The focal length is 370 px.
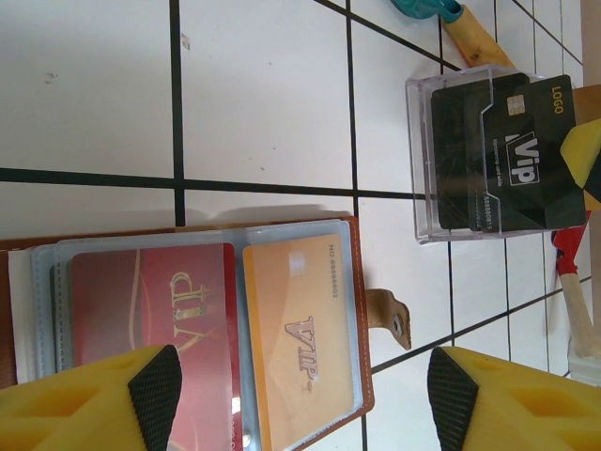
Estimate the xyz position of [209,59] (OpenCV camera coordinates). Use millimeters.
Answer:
(-36, -68, 150)

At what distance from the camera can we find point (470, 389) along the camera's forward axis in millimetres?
73

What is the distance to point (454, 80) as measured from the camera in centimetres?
23.6

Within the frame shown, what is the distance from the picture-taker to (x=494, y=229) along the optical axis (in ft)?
0.75

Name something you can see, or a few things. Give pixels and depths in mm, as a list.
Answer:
- open wallet (364, 357): 191 mm

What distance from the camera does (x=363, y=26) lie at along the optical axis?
21.3cm

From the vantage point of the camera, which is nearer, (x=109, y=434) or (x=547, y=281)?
(x=109, y=434)

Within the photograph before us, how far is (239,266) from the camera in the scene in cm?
14.3

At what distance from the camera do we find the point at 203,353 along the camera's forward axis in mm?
131

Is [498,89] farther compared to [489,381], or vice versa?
[498,89]

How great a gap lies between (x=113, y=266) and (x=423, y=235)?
0.631 feet

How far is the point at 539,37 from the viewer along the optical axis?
0.41m

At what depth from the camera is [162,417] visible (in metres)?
0.09

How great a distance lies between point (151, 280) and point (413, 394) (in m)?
0.19

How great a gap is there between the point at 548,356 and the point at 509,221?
0.870 feet

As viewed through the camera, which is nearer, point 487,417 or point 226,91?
point 487,417

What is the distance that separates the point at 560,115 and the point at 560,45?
346 millimetres

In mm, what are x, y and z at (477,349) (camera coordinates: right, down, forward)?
(142, 97, 292)
